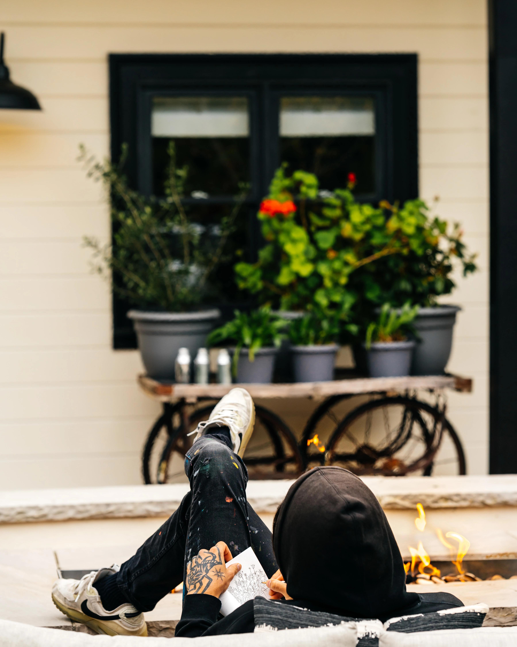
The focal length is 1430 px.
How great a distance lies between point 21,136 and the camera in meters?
6.75

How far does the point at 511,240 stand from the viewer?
6.05 metres

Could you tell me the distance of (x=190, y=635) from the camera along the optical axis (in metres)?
2.63

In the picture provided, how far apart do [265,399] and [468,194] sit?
145 cm

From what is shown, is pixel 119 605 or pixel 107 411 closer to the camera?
pixel 119 605

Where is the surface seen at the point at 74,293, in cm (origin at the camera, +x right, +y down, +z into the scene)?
(-89, -14, 692)

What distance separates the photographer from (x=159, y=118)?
6.94m

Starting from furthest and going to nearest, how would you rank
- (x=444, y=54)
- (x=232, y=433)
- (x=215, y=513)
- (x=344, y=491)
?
(x=444, y=54)
(x=232, y=433)
(x=215, y=513)
(x=344, y=491)

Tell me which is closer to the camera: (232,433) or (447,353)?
(232,433)

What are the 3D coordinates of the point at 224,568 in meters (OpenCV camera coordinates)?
(-0.07, 0.50, 2.92)

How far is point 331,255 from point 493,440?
1063 mm

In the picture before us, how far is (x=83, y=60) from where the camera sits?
6.77 metres

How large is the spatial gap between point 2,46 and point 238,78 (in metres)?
1.16

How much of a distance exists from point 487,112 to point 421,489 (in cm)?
289

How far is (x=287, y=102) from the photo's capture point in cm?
705

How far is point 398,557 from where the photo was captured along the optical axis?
2.30 m

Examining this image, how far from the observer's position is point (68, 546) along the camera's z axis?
181 inches

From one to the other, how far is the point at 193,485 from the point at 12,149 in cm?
387

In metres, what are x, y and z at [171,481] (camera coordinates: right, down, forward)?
(-0.43, 0.78, 7.12)

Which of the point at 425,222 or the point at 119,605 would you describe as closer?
the point at 119,605

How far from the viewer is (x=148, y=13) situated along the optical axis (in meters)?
6.77

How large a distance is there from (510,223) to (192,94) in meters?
1.77

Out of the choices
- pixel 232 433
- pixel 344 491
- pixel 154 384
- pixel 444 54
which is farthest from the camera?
pixel 444 54
